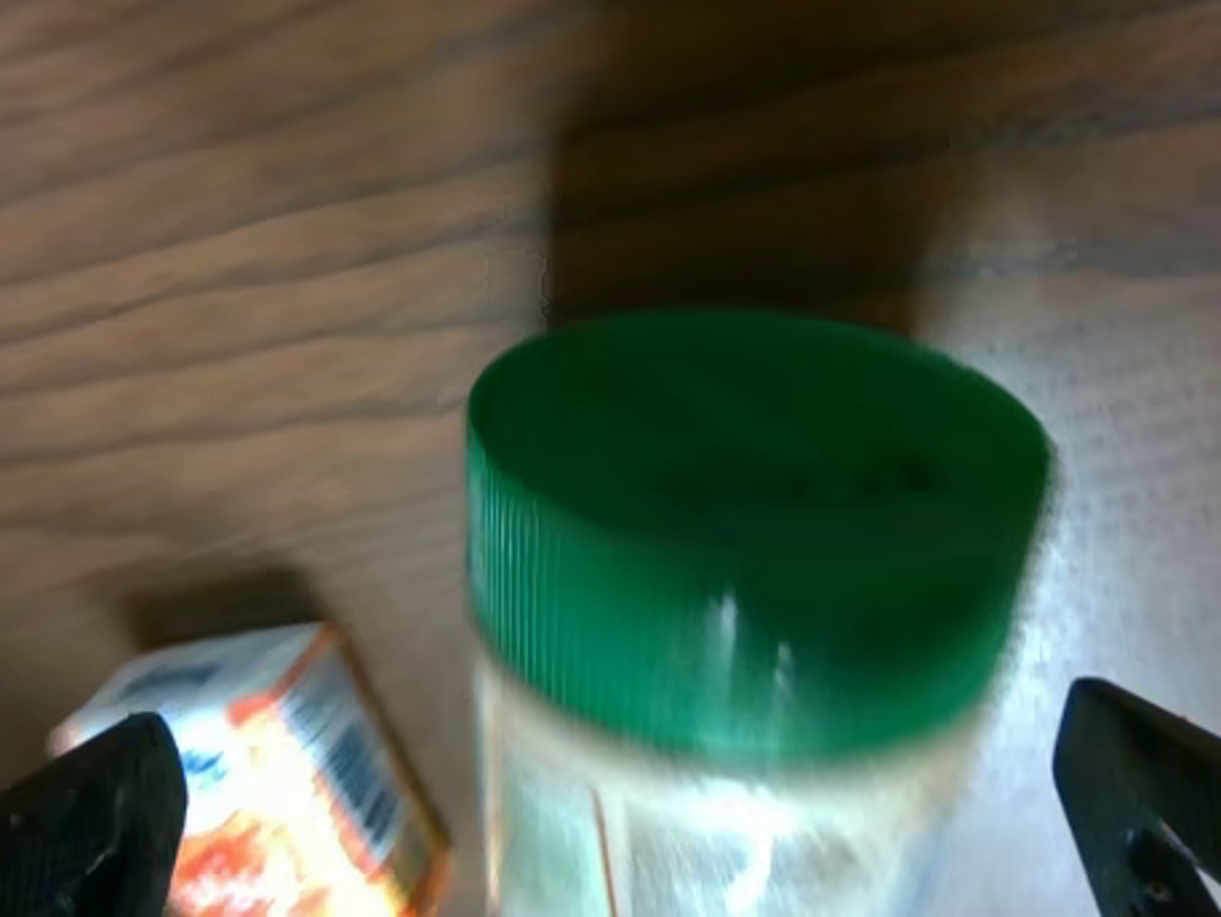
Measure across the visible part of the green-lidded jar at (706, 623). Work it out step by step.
Real size ≈ 5.7 cm
Edges: (478, 623), (1009, 623)
Apparent size = 1009 - 478 = 531 px
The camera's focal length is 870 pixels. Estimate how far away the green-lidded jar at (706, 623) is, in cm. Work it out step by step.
Depth = focal length * real size / apparent size = 870 * 5.7 / 531 = 9.3 cm
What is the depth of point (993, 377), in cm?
12.9
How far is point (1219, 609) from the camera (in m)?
0.140
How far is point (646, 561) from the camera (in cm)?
8.2
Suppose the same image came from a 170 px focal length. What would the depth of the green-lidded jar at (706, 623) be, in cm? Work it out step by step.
Depth = focal length * real size / apparent size = 170 * 5.7 / 531 = 1.8 cm
